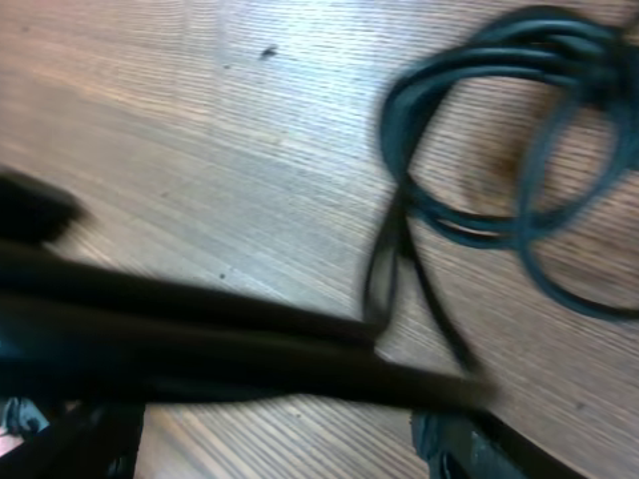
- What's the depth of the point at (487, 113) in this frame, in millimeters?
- Looks like 195 millimeters.
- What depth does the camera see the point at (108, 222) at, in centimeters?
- The depth is 37.2 centimeters.
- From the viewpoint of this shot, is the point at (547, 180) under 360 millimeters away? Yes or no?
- Yes
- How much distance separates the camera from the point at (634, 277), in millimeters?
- Roughly 175 millimeters.
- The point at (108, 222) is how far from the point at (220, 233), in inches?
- Around 5.6 inches, point to point.
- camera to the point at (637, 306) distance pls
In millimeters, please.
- 176 millimeters or so.
